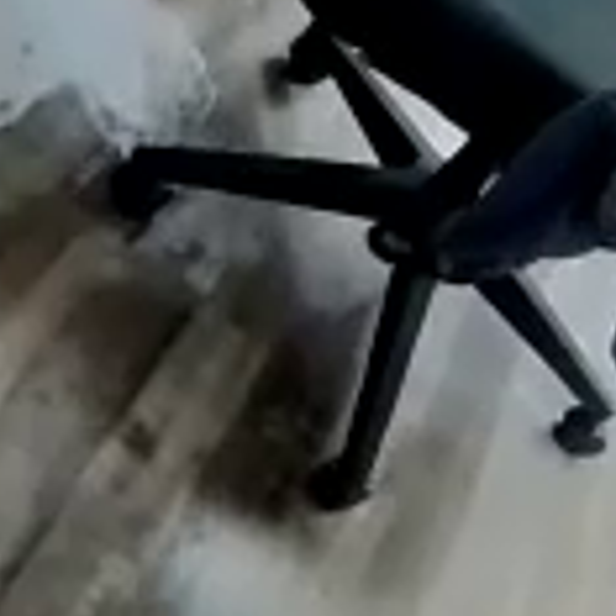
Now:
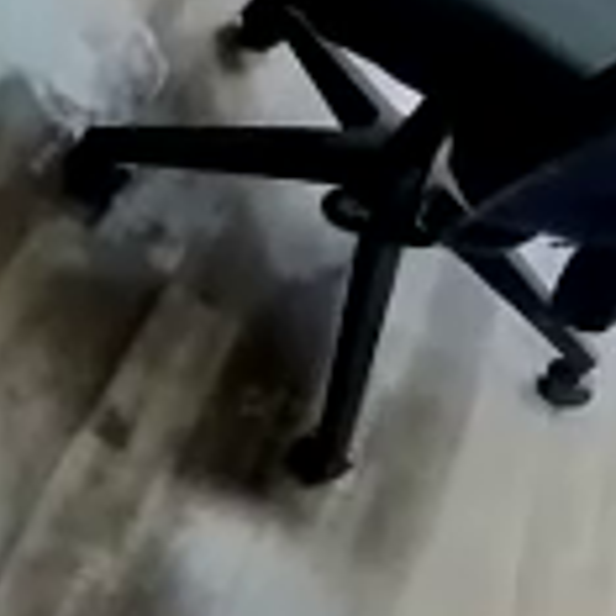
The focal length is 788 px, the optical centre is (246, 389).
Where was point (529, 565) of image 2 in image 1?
[534, 608]
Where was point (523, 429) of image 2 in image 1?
[536, 474]
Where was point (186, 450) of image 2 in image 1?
[208, 467]
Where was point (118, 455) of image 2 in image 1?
[142, 466]
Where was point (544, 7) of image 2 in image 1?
[590, 58]
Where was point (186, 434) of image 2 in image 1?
[209, 452]
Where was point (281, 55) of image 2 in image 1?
[326, 90]
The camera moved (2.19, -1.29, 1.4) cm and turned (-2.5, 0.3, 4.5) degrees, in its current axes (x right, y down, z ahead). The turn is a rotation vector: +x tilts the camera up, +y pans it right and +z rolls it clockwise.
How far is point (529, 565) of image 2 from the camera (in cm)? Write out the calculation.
Same point in image 1: (534, 608)
Lens distortion: too large to triangulate
Estimated depth ≈ 86.1 cm
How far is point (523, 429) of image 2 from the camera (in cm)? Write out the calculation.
Same point in image 1: (536, 474)
Lens distortion: too large to triangulate
Estimated depth ≈ 93.3 cm
